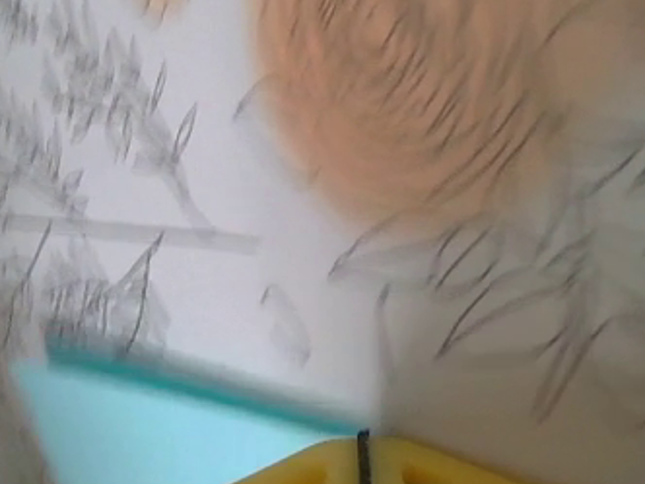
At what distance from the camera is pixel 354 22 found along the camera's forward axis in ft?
0.27

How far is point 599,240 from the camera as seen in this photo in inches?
2.64

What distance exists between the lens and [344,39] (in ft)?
0.27

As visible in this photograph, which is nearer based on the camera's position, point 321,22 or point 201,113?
point 321,22

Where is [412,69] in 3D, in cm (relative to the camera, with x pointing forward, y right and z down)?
(7.7, 0.9, -1.8)

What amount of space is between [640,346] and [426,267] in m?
0.02

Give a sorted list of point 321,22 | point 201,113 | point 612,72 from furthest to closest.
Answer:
point 201,113
point 321,22
point 612,72

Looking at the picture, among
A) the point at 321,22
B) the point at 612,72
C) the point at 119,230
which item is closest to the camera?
the point at 612,72

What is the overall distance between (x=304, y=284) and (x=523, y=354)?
3.2cm

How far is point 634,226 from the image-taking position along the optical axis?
0.210 feet

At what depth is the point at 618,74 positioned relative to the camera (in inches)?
2.42

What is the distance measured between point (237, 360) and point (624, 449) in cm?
5.9

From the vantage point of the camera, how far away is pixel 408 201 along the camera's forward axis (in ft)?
0.27

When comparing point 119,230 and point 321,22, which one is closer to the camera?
point 321,22

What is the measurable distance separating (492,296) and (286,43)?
0.125 ft

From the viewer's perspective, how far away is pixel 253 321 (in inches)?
4.26

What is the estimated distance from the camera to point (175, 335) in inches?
4.93

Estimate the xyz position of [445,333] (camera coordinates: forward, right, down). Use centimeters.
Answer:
(8.3, 1.3, 1.0)

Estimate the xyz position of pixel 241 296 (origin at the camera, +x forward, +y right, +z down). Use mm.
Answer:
(109, -11, 8)

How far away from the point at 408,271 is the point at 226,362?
1.66 inches

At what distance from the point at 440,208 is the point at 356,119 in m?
0.01

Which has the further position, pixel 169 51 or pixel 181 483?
pixel 181 483

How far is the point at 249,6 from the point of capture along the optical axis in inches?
3.62
